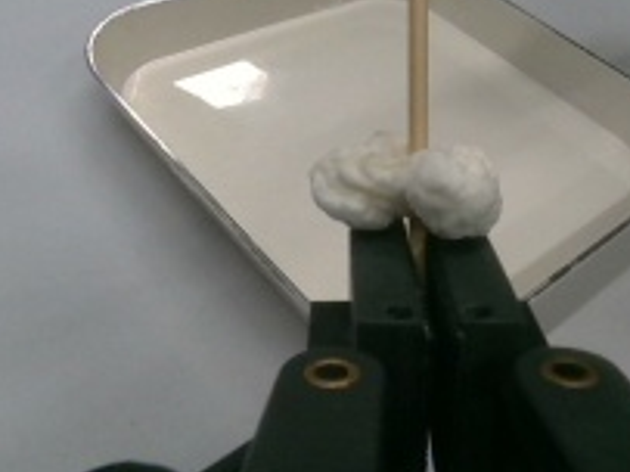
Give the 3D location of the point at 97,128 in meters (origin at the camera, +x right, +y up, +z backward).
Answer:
(-0.064, 0.032, -0.202)

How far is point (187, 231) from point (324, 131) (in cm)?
5.8

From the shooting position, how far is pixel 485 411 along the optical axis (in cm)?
7.4

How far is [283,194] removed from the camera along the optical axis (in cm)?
19.1

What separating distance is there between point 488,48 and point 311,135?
0.298 ft

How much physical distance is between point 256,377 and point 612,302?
0.325 ft

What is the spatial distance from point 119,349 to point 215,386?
0.024 m

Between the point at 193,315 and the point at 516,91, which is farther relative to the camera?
the point at 516,91

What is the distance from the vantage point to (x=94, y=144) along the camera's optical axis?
19.8 cm

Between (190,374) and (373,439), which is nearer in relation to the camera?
(373,439)

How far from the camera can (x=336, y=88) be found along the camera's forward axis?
22.7 centimetres

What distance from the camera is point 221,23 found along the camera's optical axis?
234mm

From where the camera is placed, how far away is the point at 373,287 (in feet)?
0.267

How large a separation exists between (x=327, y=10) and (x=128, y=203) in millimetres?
122

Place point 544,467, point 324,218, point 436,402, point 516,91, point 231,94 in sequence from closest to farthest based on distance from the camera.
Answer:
point 544,467
point 436,402
point 324,218
point 231,94
point 516,91

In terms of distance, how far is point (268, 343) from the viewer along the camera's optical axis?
0.159 meters

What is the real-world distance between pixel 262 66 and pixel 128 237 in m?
0.085

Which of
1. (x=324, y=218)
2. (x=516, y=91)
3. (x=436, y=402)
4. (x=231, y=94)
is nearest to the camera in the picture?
(x=436, y=402)

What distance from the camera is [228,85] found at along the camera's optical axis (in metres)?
0.221

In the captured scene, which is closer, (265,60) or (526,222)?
(526,222)

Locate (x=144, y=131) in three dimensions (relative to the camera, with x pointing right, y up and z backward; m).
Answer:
(-0.044, 0.027, -0.176)

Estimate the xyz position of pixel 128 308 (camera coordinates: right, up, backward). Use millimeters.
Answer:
(-44, -17, -161)

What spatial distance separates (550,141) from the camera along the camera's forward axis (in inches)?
8.73
